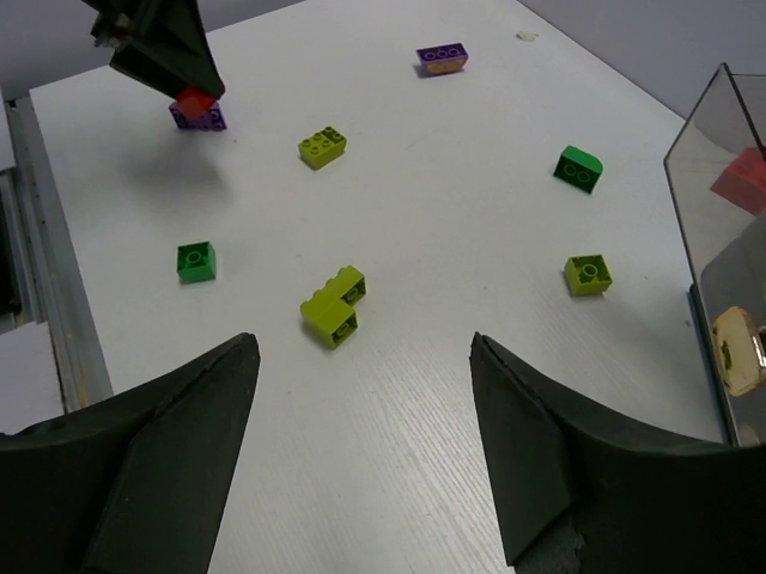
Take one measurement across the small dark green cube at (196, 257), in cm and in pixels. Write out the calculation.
Physical size ≈ 3.8 cm
Edges: (196, 244), (196, 281)
Size in pixels = 281 - 244 = 37 px
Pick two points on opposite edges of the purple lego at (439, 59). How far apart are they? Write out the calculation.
Physical size ≈ 6.2 cm
Edges: (421, 63), (467, 55)
Size in pixels = sqrt((467 - 421)^2 + (63 - 55)^2) = 47 px
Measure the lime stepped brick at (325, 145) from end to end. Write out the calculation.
Physical size ≈ 5.1 cm
Edges: (303, 159), (341, 136)
Size in pixels = sqrt((341 - 303)^2 + (159 - 136)^2) = 44 px
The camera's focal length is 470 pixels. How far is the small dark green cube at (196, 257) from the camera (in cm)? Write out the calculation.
Depth = focal length * physical size / size in pixels = 470 * 3.8 / 37 = 48.3 cm
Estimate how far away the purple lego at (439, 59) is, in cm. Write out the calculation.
Depth = focal length * physical size / size in pixels = 470 * 6.2 / 47 = 62.0 cm
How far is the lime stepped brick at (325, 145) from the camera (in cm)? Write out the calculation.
Depth = focal length * physical size / size in pixels = 470 * 5.1 / 44 = 54.5 cm
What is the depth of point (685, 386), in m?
0.398
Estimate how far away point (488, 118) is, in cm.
57.9
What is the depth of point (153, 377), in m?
0.415
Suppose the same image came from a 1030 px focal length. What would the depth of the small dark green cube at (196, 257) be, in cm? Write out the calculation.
Depth = focal length * physical size / size in pixels = 1030 * 3.8 / 37 = 105.8 cm
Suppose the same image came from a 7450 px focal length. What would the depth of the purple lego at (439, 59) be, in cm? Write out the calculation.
Depth = focal length * physical size / size in pixels = 7450 * 6.2 / 47 = 982.8 cm
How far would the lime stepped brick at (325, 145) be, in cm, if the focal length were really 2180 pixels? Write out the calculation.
Depth = focal length * physical size / size in pixels = 2180 * 5.1 / 44 = 252.7 cm
